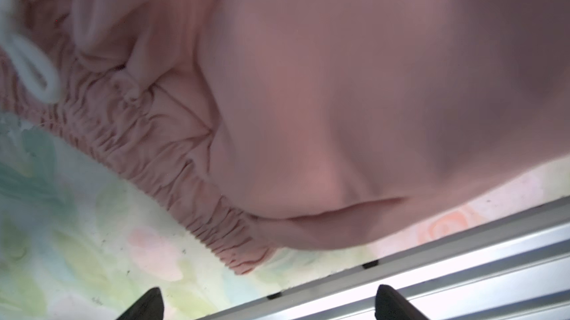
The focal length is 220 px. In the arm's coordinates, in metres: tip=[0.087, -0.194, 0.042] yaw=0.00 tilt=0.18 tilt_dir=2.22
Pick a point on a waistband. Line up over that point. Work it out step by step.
Waistband: at (227, 235)
Spot straight below the gripper: (271, 258)
Offset right in the picture ≈ -0.020 m
Offset up in the picture ≈ 0.015 m
Picture right, in the arm's axes = (cos(yaw), sin(yaw)) = (cos(0.00), sin(0.00)) = (1.000, 0.000)
Picture up, in the arm's axes = (-sin(yaw), cos(yaw)) = (0.000, 1.000)
Move = offset right · picture right + offset up · picture up = -0.020 · (1.000, 0.000) + 0.015 · (0.000, 1.000) = (-0.020, 0.015) m
New position = tip + move = (0.087, -0.194) + (-0.020, 0.015) = (0.067, -0.179) m
Distance to move = √((-0.020)² + 0.015²) = 0.025 m
Lined up already (within 0.02 m)? 0.025 ≥ 0.02, so no
